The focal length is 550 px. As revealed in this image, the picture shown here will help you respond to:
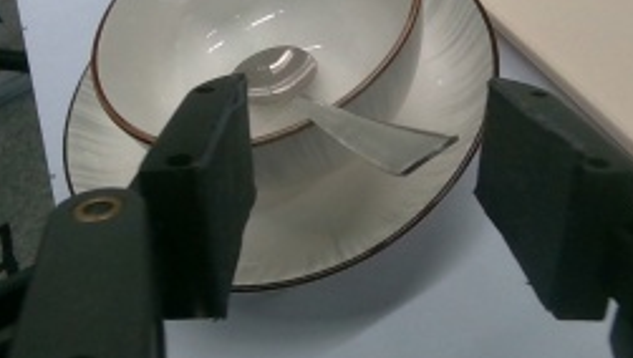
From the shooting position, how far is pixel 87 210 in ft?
0.25

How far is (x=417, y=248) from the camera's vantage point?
20.4cm

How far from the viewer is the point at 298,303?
0.672ft

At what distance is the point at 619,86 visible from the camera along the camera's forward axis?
0.22m

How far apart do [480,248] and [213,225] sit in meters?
0.14

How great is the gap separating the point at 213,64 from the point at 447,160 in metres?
0.10

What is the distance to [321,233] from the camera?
0.666 ft

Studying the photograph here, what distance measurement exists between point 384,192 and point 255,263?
5.5 centimetres

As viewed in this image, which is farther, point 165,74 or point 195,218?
point 165,74

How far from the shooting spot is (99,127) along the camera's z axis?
231 millimetres

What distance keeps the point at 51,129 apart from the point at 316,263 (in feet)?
0.58

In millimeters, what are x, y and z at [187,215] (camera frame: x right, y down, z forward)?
(-19, 5, 81)

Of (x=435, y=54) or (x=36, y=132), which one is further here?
(x=36, y=132)

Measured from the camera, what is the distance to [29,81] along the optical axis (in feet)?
4.42

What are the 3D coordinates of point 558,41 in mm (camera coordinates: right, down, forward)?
(107, -60, 234)

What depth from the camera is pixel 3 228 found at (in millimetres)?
1157

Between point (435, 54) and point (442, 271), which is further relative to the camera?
point (435, 54)
